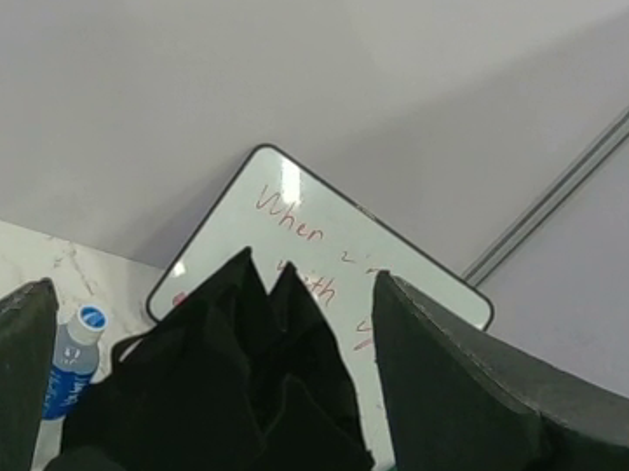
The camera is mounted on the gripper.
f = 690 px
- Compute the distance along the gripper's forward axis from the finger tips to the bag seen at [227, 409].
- 13.6 cm
